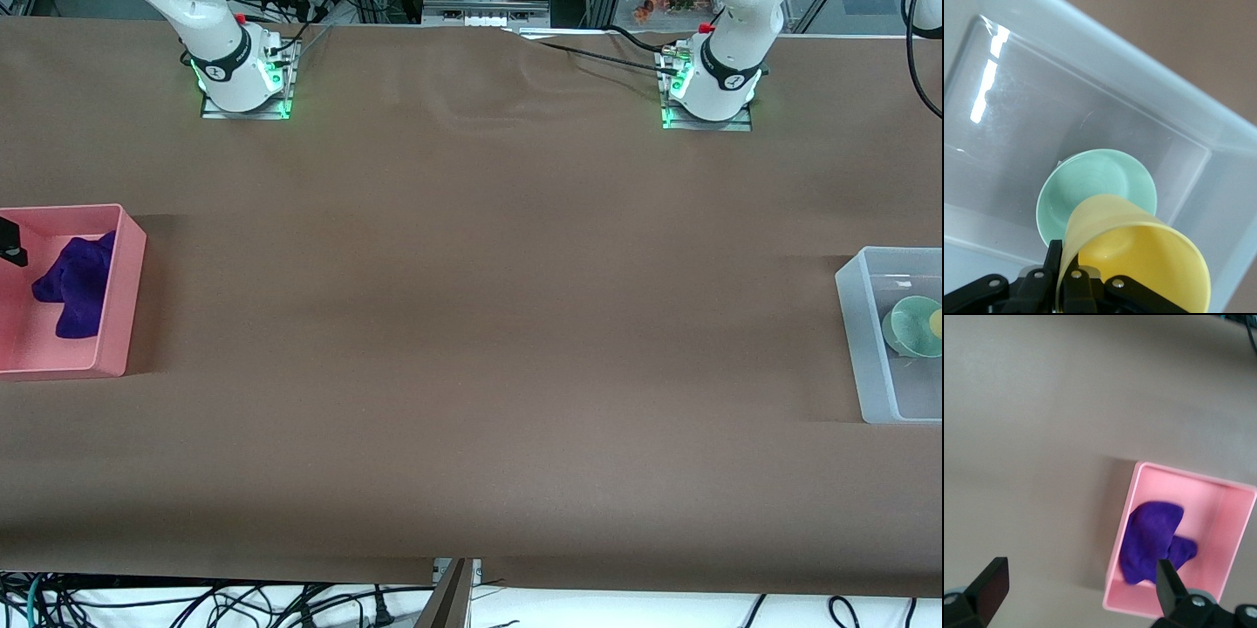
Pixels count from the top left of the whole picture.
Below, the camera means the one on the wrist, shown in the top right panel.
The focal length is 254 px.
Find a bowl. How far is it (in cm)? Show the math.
Location: (1084, 189)
Edges: (1036, 207), (1149, 174)
Size in pixels = sqrt((1149 - 1036)^2 + (207 - 174)^2) = 118 px
True size ≈ 11.1 cm
Distance = focal length * true size / size in pixels = 254 * 11.1 / 118 = 23.9 cm
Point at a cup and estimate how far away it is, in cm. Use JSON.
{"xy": [1135, 261], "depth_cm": 18.8}
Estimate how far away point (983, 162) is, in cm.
25.0
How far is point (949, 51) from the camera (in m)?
0.219
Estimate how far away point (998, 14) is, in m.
0.216
